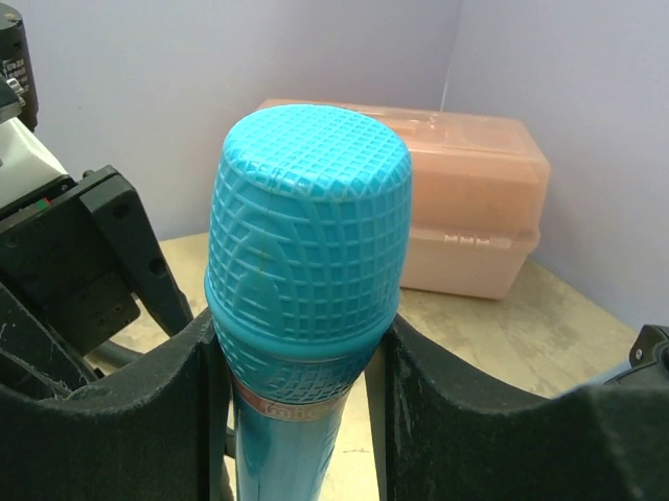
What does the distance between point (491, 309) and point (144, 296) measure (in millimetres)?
541

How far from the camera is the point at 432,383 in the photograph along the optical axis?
78mm

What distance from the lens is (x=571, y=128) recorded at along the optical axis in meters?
0.68

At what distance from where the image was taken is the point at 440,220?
1.938 feet

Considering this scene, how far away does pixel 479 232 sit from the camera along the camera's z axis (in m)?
0.59

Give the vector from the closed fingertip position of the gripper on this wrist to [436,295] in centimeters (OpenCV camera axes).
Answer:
(15.7, 4.8, 51.6)

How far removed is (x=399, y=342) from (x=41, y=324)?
163 mm

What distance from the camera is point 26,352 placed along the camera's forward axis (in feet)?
0.57

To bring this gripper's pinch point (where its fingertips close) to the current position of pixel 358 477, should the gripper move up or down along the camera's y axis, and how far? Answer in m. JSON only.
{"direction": "down", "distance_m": 0.198}

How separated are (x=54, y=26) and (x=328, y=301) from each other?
26.78 inches

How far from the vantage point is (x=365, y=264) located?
8.5 cm

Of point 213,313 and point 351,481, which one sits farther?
point 351,481

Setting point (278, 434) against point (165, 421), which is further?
point (278, 434)

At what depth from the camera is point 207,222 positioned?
2.684 feet

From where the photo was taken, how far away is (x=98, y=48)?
1.990 feet

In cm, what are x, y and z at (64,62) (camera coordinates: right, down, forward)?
(-36.9, -25.8, 59.6)

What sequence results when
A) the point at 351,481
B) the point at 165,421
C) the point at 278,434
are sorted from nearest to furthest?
the point at 165,421 → the point at 278,434 → the point at 351,481

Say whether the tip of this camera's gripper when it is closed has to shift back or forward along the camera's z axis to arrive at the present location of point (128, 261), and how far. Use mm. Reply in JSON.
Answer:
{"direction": "forward", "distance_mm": 48}

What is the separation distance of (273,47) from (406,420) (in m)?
0.73

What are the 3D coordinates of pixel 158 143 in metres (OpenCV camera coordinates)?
(-0.281, -0.171, 0.708)

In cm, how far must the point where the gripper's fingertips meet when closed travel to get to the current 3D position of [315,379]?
5.0

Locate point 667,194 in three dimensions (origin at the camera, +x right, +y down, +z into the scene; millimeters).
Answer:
(410, -69, 585)

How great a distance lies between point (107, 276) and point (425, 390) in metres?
0.18

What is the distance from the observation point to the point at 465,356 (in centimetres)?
56.9

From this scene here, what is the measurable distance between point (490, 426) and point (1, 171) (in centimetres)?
19.7

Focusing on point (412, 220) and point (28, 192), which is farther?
point (412, 220)

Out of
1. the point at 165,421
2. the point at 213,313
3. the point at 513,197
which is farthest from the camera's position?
the point at 513,197
